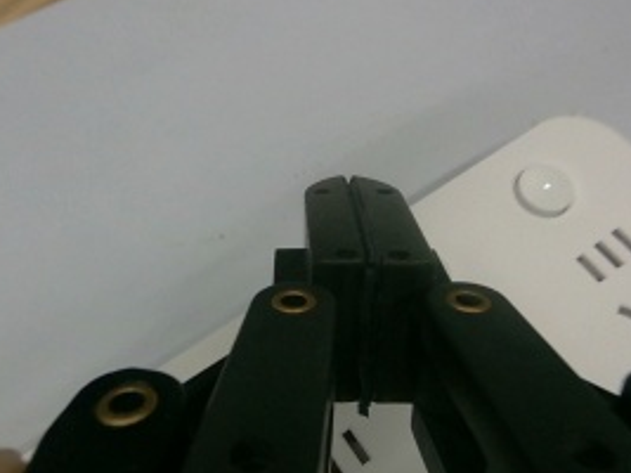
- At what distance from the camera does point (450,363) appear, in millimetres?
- Around 68 mm
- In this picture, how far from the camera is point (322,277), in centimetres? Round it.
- Around 8 cm
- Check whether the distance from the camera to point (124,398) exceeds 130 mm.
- No
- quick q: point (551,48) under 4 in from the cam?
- No
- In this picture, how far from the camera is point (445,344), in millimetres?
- Around 70 mm
